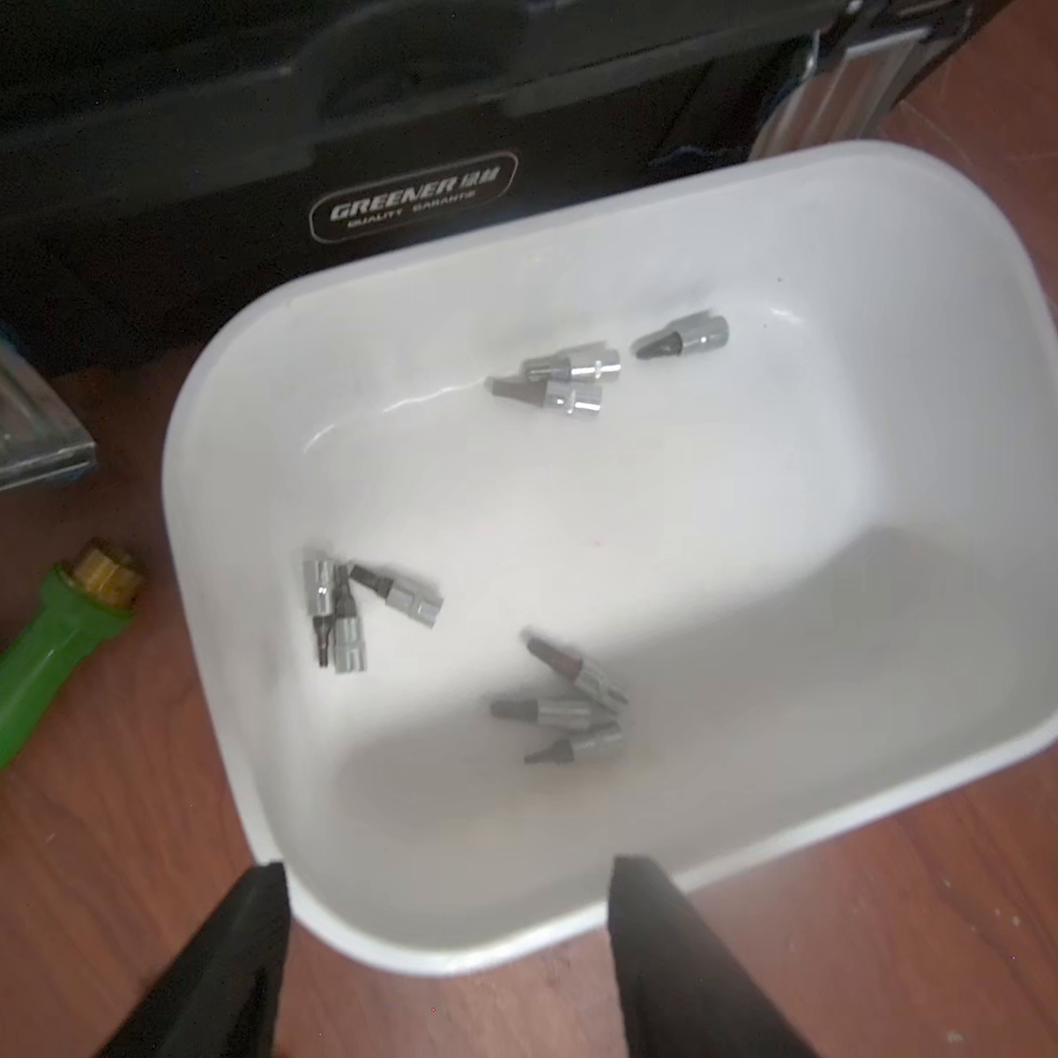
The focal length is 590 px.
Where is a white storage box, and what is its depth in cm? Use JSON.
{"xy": [816, 538], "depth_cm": 22.1}
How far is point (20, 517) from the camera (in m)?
0.203
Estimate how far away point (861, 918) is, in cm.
21.8
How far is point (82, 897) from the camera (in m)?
0.197
